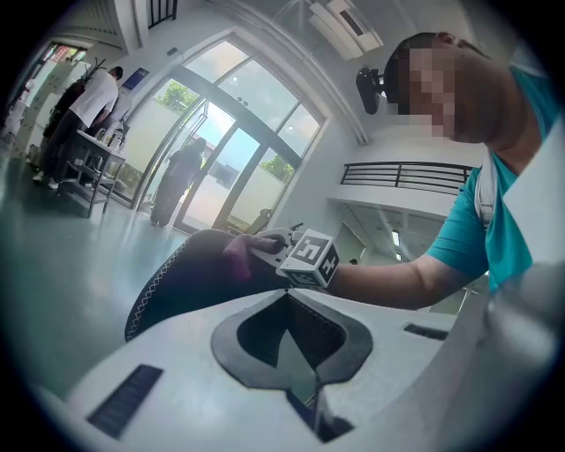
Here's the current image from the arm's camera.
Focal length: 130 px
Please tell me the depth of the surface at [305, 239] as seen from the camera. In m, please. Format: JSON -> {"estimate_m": 0.240}
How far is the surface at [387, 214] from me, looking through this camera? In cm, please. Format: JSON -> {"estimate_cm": 308.2}
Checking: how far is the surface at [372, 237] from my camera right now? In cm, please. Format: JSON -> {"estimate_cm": 512.8}
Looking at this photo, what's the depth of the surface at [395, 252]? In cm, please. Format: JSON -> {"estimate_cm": 478.1}
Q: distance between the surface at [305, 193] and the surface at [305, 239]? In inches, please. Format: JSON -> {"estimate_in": 120.6}
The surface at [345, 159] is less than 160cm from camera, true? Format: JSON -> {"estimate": false}
